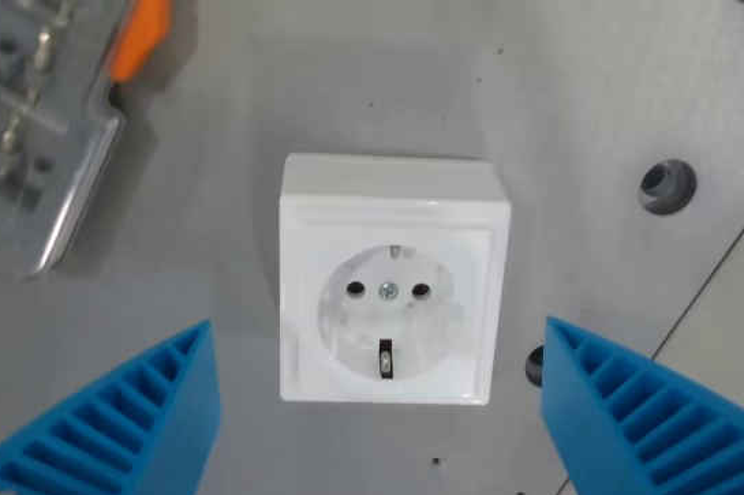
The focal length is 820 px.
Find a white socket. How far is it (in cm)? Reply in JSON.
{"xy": [392, 251], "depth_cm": 22.5}
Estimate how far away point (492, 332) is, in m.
0.23
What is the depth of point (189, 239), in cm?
26.5
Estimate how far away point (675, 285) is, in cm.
28.2
